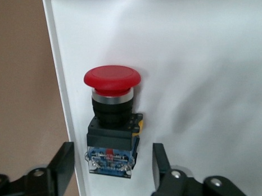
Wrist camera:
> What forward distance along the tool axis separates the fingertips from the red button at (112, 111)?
2.1 centimetres
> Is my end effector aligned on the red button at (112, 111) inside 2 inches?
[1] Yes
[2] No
[1]
